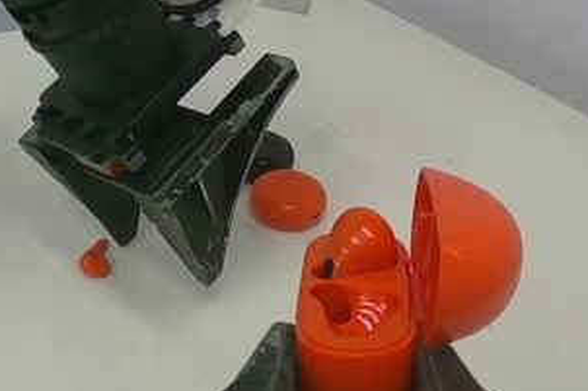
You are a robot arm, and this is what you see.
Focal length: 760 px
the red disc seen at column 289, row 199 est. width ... 0.047 m
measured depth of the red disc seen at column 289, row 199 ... 0.477 m
